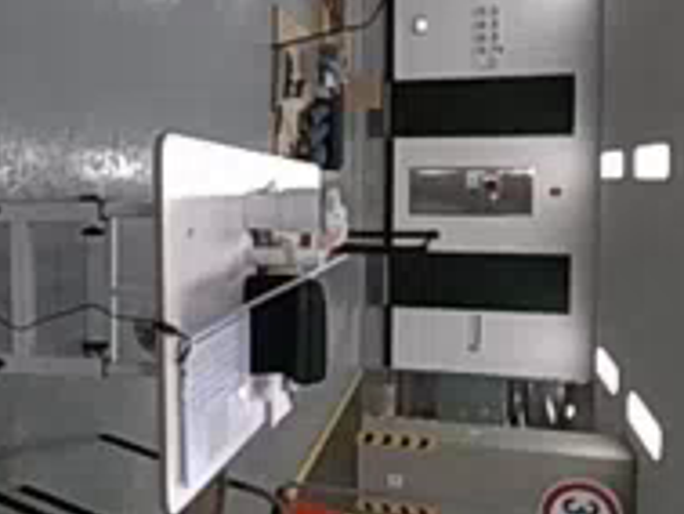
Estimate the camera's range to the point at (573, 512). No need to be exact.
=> 489 cm
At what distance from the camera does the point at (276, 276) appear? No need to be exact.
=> 161 cm
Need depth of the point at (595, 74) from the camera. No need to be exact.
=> 871 cm
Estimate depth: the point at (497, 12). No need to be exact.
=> 859 cm
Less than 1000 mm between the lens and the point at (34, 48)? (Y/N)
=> N
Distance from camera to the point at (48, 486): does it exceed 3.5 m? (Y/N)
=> N
